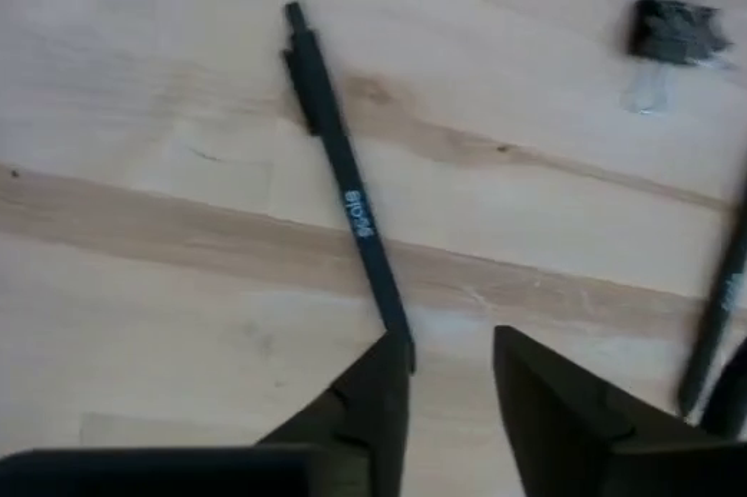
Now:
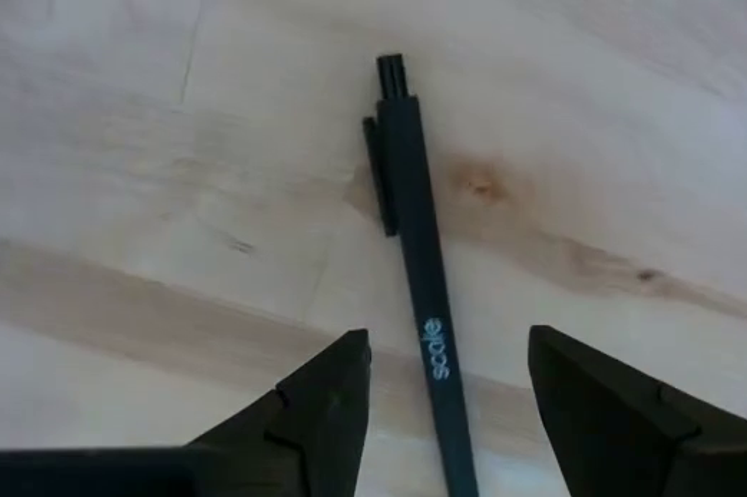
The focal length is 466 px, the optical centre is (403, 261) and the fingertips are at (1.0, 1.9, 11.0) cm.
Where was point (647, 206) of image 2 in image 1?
[492, 96]
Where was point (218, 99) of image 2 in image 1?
[179, 48]
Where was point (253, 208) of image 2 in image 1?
[214, 127]
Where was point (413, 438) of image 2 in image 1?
[355, 298]
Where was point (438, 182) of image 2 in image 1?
[341, 93]
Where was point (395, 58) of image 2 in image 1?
[294, 4]
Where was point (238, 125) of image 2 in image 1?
[195, 66]
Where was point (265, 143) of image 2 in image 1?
[216, 77]
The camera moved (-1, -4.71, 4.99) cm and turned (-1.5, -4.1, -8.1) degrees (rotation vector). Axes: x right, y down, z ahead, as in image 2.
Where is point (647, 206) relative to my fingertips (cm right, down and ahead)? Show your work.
In image 1: (492, 96)
Lens distortion: small
Without the rotation = (492, 96) rotated by (1.5, 4.1, 8.1) degrees = (552, 96)
Shift in y = 96 - 206 = -110 px
Pixels from centre = 96 - 261 = -165 px
Depth = (focal length × move down - pixels from centre × move ahead) / shift = (466 × (-4.71) - (-165) × 4.99) / (-110) = (-2194.86 - (-823.35)) / (-110) = -1371.51 / (-110) = 12.5 cm
Right of the camera = (x - centre x) × depth / focal length = (647 - 403) × 12.5 / 466 = 6.5 cm
Down from the camera = (y - centre y) × depth / focal length = (206 - 261) × 12.5 / 466 = -1.5 cm
Offset = (right, down, depth) - fingertips = (6.5, -1.5, 12.5) - (1.0, 1.9, 11.0) = (5.5, -3.4, 1.5) cm
Between the fingers? no
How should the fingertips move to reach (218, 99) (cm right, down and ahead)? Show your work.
In image 1: (179, 48)
Lens distortion: small
Without the rotation = (179, 48) rotated by (1.5, 4.1, 8.1) degrees = (248, 13)
Shift in y = 13 - 99 = -86 px
Pixels from centre = 13 - 261 = -248 px
Depth = (focal length × move down - pixels from centre × move ahead) / shift = (466 × (-4.71) - (-248) × 4.99) / (-86) = (-2194.86 - (-1237.52)) / (-86) = -957.34 / (-86) = 11.1 cm
Right of the camera = (x - centre x) × depth / focal length = (218 - 403) × 11.1 / 466 = -4.4 cm
Down from the camera = (y - centre y) × depth / focal length = (99 - 261) × 11.1 / 466 = -3.9 cm
Offset = (right, down, depth) - fingertips = (-4.4, -3.9, 11.1) - (1.0, 1.9, 11.0) = (-5.4, -5.8, 0.1) cm
Between the fingers? no
